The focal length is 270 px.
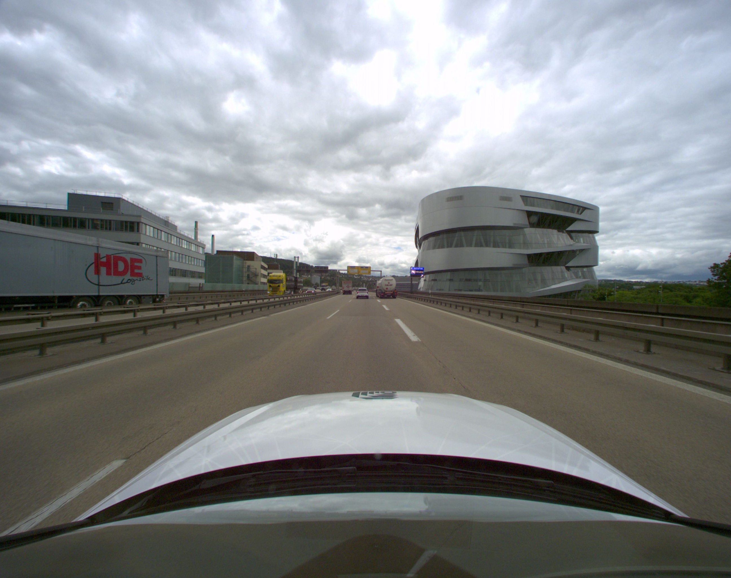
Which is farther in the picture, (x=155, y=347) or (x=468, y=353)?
(x=155, y=347)

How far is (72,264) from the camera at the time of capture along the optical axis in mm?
12757

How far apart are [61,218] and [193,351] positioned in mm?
63444

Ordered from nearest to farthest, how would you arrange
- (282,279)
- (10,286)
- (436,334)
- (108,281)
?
(436,334)
(10,286)
(108,281)
(282,279)

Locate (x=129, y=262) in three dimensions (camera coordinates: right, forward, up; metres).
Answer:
(-13.95, 15.85, 1.45)

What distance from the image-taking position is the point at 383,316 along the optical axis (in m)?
14.8

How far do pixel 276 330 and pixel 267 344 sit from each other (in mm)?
2506

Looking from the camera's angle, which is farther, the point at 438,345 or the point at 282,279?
the point at 282,279

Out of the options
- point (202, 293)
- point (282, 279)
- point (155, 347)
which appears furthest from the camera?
point (282, 279)

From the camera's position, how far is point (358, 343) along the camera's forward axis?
763 cm

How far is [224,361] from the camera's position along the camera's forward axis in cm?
582

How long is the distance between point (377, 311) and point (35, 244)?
53.1ft

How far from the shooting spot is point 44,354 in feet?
19.5

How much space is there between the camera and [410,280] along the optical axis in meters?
41.7

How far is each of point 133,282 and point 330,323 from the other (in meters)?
13.0

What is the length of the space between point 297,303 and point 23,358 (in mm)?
21180

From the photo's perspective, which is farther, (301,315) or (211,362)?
(301,315)

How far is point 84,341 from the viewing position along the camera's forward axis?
7.33m

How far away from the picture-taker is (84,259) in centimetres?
1335

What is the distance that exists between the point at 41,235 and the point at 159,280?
265 inches

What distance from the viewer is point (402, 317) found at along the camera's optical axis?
1450 centimetres

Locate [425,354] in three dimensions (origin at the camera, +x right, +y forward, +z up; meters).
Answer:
(1.25, 6.24, -1.51)

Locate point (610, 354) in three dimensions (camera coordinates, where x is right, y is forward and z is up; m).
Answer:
(5.20, 5.92, -1.42)
